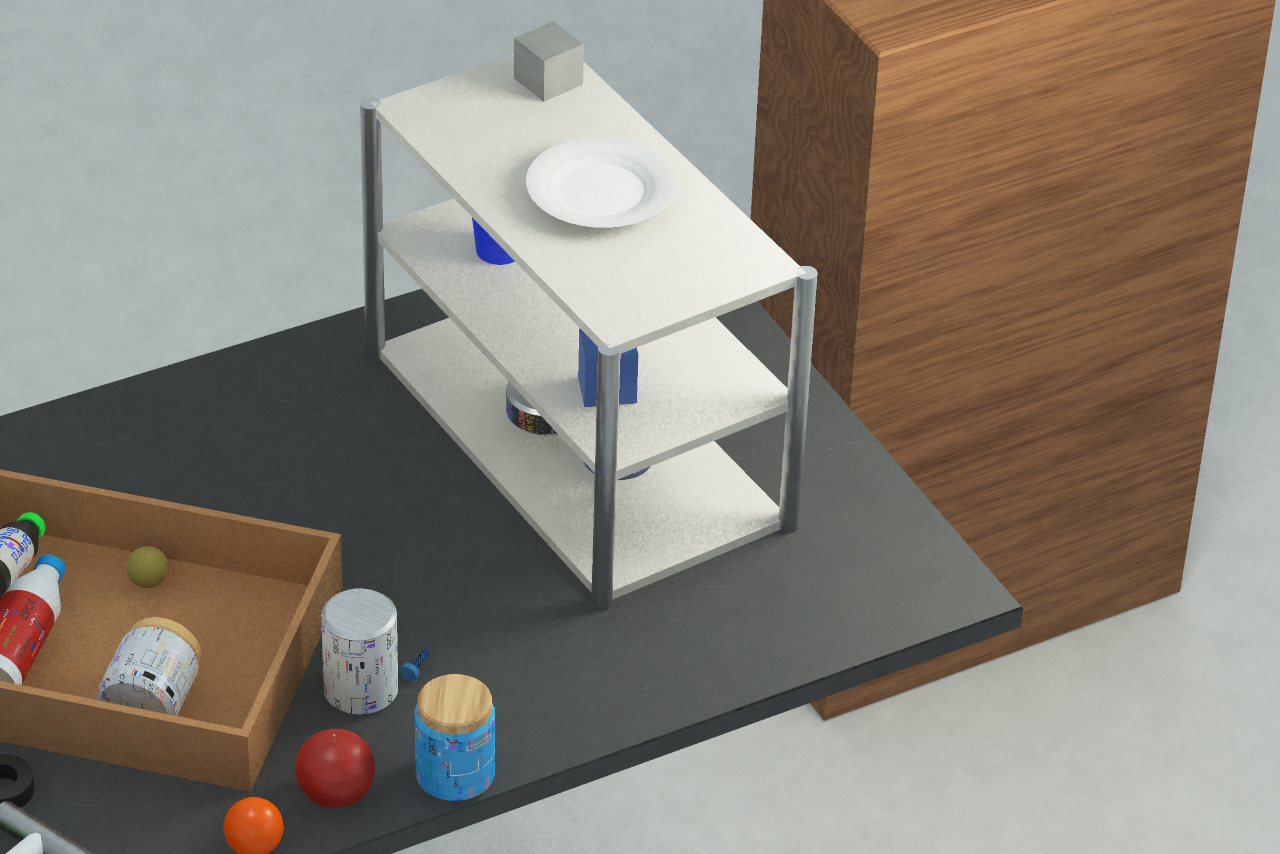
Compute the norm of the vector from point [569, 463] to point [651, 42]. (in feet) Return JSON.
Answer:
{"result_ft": 7.0}
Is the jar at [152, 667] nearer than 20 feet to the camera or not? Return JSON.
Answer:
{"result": true}
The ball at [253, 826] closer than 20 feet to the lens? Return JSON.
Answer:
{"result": true}
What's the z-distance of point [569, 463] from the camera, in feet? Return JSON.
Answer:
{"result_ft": 13.6}
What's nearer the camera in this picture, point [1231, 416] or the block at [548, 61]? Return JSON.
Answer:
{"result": "block at [548, 61]"}
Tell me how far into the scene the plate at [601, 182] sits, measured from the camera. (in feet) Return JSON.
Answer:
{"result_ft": 13.0}
